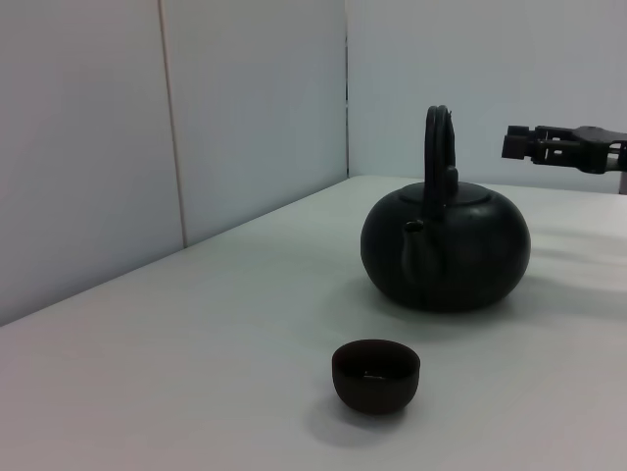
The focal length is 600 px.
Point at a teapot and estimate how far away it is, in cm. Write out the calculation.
Position in the image: (447, 242)
Endpoints: (367, 272), (486, 188)
Span in the image = sqrt((486 - 367)**2 + (272 - 188)**2) = 146 px
Actual span ~ 11.5 cm
Depth = focal length * actual span / span in the image = 600 * 11.5 / 146 = 47.3 cm
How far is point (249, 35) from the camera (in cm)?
70.8
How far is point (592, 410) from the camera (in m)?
0.340
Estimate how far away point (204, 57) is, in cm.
64.5
